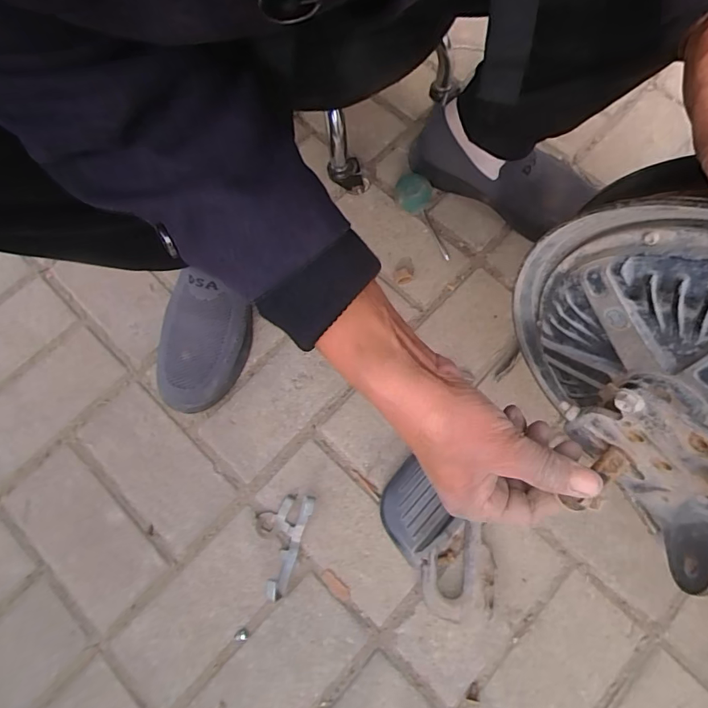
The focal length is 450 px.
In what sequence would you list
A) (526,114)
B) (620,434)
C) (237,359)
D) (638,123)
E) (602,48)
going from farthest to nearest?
(638,123) → (237,359) → (526,114) → (602,48) → (620,434)

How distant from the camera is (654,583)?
467 millimetres

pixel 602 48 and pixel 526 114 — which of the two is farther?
pixel 526 114

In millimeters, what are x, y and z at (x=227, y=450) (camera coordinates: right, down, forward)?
(-142, 108, 503)

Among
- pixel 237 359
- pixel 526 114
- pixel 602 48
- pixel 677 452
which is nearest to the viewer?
pixel 677 452

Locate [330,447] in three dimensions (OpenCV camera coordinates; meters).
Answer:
(-0.026, 0.105, 0.507)

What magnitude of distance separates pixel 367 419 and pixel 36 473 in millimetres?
375

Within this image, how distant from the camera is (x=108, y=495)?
19.60 inches

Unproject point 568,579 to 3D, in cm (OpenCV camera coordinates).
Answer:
(22.7, 23.9, 47.3)

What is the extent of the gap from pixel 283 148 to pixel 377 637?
455mm

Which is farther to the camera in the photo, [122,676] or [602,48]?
[122,676]

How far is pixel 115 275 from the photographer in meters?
0.56

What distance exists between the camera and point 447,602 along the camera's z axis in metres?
0.44

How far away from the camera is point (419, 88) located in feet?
2.23

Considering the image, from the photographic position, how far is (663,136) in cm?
63.2

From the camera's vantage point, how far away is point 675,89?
64.9 cm

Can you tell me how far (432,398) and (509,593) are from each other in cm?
34.0

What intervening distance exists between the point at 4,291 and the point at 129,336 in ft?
0.56

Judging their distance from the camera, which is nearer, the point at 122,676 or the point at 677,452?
the point at 677,452

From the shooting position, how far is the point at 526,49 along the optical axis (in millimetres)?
313

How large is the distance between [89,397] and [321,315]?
1.326 feet

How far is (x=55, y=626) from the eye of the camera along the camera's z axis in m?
0.45

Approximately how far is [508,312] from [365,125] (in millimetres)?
340
